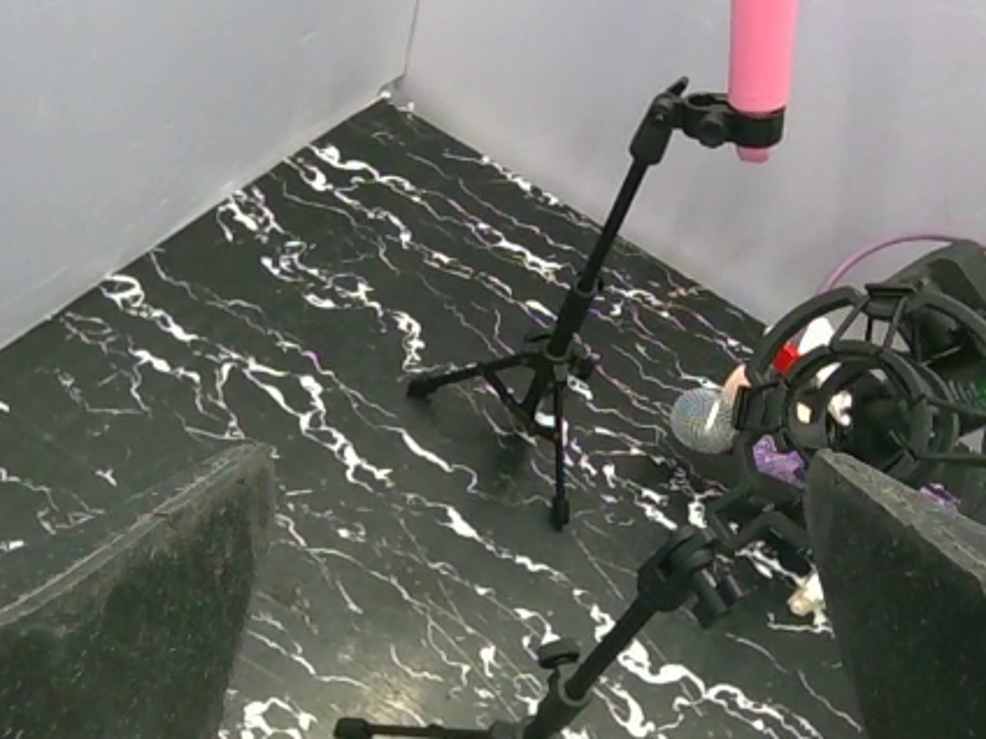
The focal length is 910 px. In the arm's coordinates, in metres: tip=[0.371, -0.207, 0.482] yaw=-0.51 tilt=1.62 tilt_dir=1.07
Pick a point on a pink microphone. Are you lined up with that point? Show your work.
Pink microphone: at (756, 84)
Spot straight below the gripper: below the picture
Offset right in the picture ≈ 0.145 m
Offset up in the picture ≈ 0.348 m
Picture right, in the arm's axes = (cos(yaw), sin(yaw)) = (cos(-0.51), sin(-0.51)) = (0.873, -0.488)
Picture up, in the arm's axes = (-sin(yaw), cos(yaw)) = (0.488, 0.873)
Move = offset right * picture right + offset up * picture up = 0.145 * (0.873, -0.488) + 0.348 * (0.488, 0.873) = (0.296, 0.233) m
New position = tip + move = (0.371, -0.207) + (0.296, 0.233) = (0.667, 0.026) m
Distance to move = sqrt(0.296^2 + 0.233^2) = 0.377 m
Lined up (within 0.02 m)? 0.377 >= 0.02, so no
